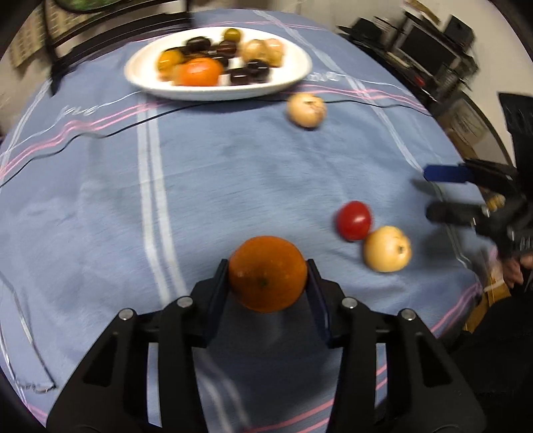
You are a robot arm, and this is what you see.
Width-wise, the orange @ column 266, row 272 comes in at 4.2 cm.
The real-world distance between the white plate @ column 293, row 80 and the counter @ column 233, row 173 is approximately 12.7 cm.
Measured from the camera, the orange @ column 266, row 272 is 9.8 cm away.
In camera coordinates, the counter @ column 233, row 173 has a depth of 16.9 cm.
